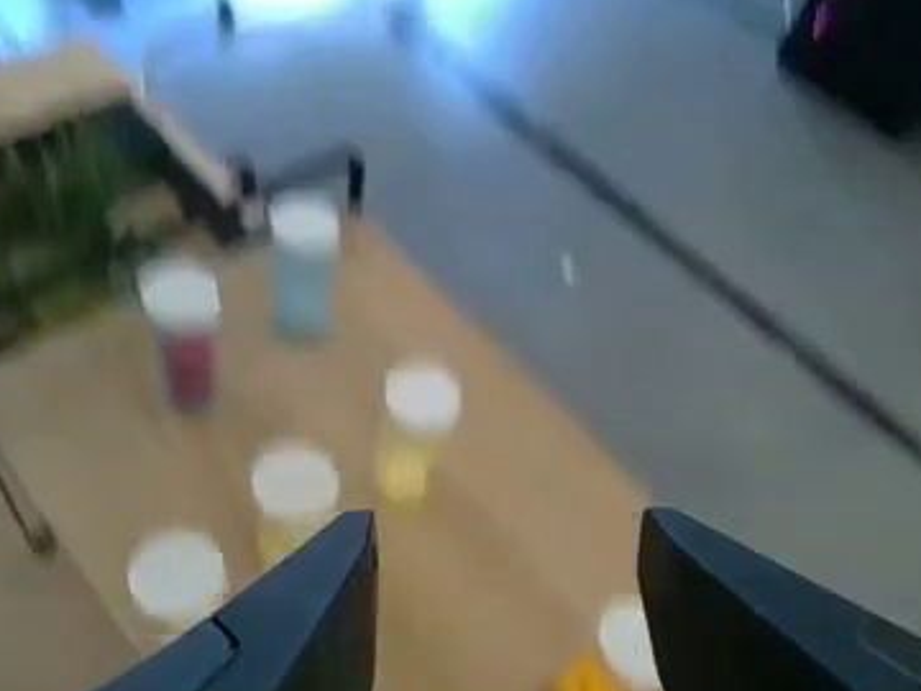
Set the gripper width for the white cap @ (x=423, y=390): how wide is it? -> 0.024 m
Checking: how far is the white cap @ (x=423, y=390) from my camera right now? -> 0.285 m
